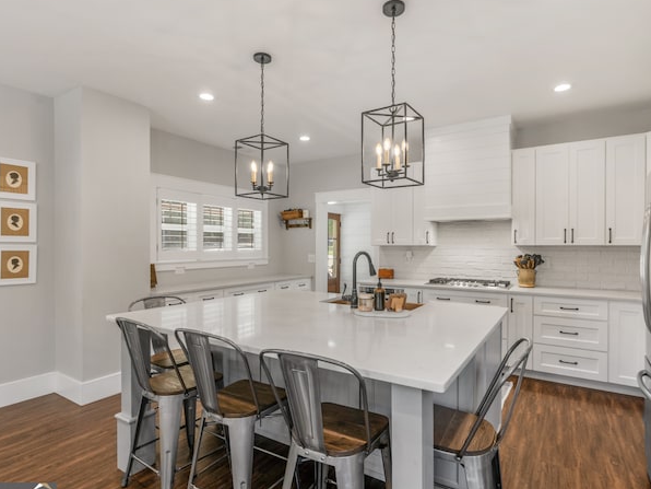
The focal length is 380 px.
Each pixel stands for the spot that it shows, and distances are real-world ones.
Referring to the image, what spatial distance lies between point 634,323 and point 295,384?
3.51 meters

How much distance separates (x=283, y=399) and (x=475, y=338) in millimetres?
981

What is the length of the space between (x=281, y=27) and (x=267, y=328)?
188 cm

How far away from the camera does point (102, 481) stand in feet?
7.22

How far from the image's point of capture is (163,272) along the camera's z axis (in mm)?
4542

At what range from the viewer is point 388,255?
5377mm

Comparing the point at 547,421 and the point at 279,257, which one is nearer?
the point at 547,421

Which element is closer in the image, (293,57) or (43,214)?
(293,57)

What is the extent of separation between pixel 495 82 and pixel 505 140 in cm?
104

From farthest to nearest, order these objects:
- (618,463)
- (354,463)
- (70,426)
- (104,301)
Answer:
(104,301) > (70,426) > (618,463) > (354,463)

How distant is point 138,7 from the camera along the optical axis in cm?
224

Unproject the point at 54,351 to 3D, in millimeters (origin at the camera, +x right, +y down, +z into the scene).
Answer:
(-2565, 1014, 3599)

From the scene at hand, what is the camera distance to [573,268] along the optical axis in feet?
13.5

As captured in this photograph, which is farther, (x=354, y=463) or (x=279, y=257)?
(x=279, y=257)

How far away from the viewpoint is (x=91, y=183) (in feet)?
11.1

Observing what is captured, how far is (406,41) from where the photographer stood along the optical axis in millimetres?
2583

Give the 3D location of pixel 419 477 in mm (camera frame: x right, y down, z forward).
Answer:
(337, 830, 1347)

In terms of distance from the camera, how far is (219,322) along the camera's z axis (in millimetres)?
2179

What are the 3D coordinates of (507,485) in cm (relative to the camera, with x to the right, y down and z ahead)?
(105, 138, 217)

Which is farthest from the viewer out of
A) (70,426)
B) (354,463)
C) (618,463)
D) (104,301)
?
(104,301)

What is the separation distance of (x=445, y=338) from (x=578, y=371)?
9.01ft

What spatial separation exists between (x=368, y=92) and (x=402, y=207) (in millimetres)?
1830

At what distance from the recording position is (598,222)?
3.76 m
